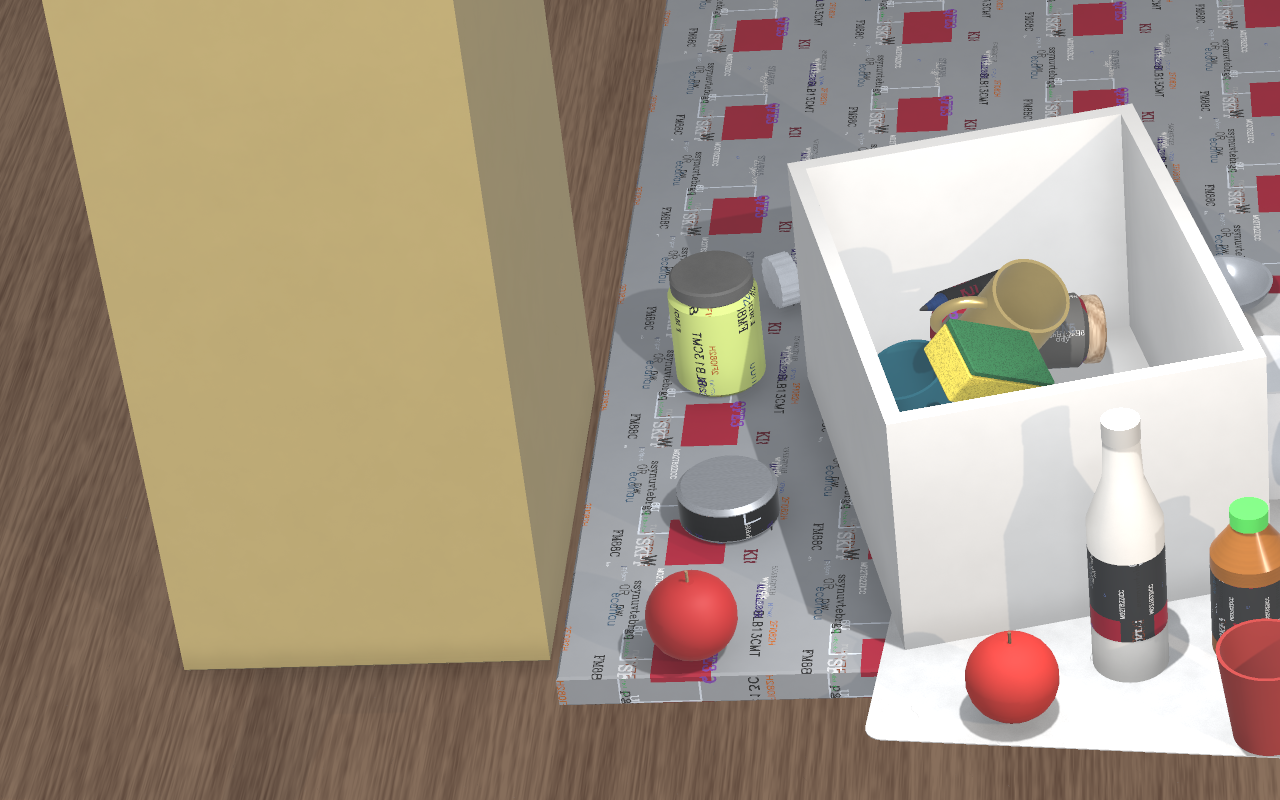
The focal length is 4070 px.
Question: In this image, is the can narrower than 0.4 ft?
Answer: yes

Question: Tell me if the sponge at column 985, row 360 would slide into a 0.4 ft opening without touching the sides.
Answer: yes

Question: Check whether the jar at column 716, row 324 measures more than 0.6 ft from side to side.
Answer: no

